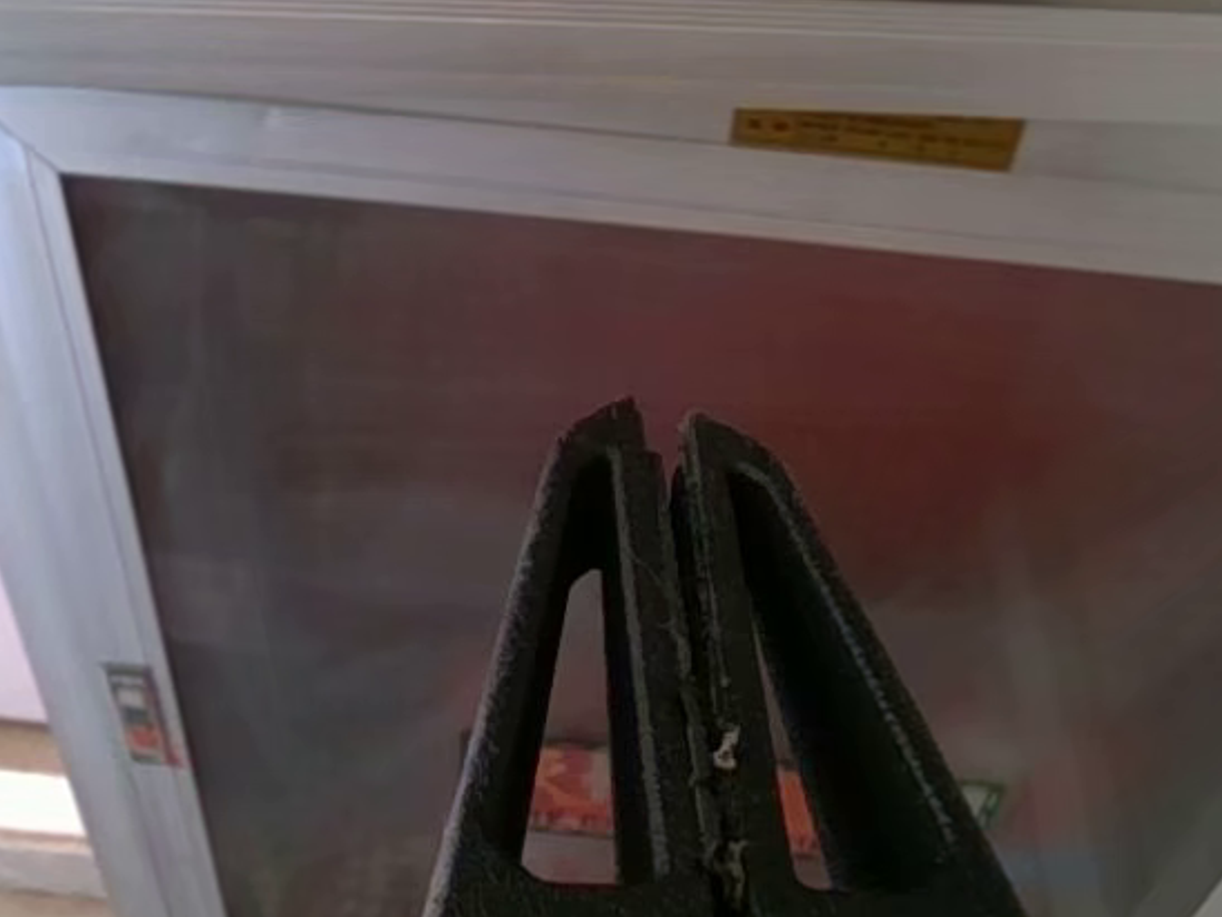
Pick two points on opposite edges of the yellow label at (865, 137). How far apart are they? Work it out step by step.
Actual size ≈ 8.8 cm
Edge pixels: (732, 131), (1017, 145)
Size in pixels = √((1017 − 732)² + (145 − 131)²) = 285 px
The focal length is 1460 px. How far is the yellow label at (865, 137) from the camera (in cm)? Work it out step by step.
Distance = focal length × actual size ÷ size in pixels = 1460 × 8.8 ÷ 285 = 45.1 cm
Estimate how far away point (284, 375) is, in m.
0.557
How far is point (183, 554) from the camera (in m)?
0.643
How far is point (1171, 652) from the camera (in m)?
0.620
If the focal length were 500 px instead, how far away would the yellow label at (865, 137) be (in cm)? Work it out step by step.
Distance = focal length × actual size ÷ size in pixels = 500 × 8.8 ÷ 285 = 15.4 cm
